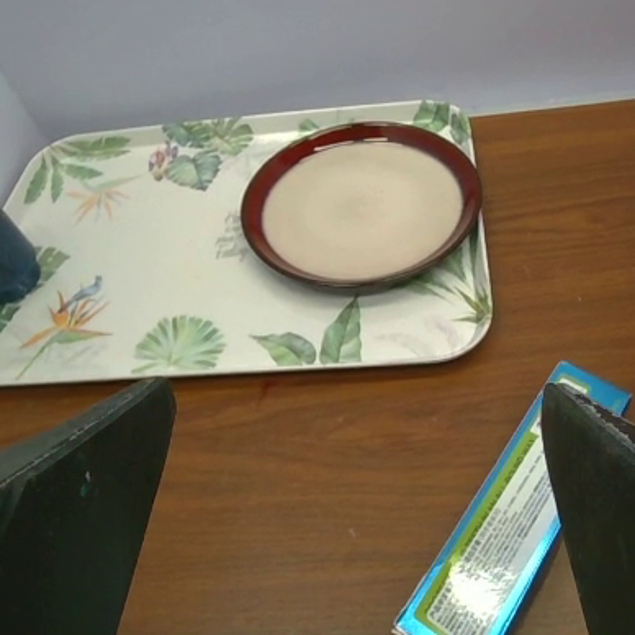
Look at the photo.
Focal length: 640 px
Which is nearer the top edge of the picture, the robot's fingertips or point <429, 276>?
Point <429, 276> is closer to the top edge than the robot's fingertips.

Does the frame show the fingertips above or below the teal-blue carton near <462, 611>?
The fingertips appear above the teal-blue carton near <462, 611> in the frame.

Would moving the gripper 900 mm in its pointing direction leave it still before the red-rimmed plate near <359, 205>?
no

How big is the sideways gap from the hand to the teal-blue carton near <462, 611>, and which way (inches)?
The horizontal offset in the image from the tool tip to the teal-blue carton near <462, 611> is 1.8 in right.

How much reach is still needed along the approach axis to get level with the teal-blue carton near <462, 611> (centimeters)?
Moving straight along its axis, the tool tip reaches the level of the teal-blue carton near <462, 611> after 1.2 cm.

